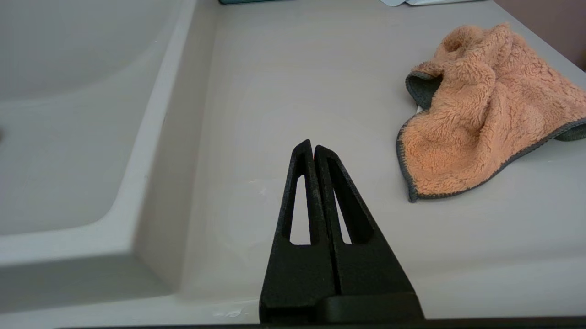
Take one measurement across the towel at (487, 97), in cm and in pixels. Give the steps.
Real size ≈ 14.2 cm
Edges: (396, 139), (552, 68)
Size in the image = √((552 - 396)² + (139 - 68)²) = 171 px
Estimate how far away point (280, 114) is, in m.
0.27
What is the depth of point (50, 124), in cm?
34.7
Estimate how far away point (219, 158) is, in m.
0.25
